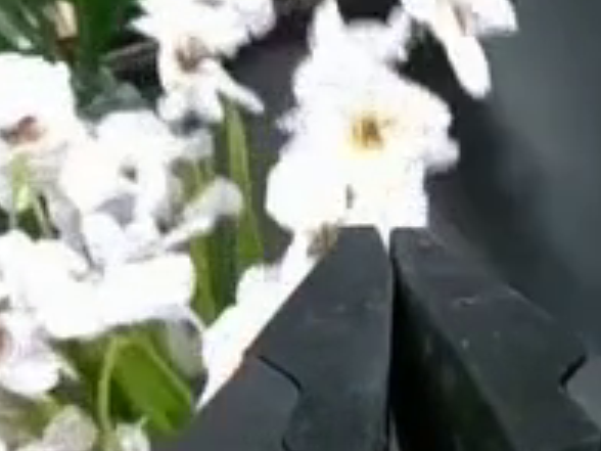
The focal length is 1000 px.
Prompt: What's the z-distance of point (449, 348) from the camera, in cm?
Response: 7.7 cm

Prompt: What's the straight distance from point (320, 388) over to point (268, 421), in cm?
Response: 0.6 cm

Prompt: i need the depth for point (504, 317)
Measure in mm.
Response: 83 mm

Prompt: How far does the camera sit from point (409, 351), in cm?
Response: 9.0 cm

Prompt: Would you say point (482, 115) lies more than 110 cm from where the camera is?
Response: no

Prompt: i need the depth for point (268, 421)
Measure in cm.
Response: 6.7 cm

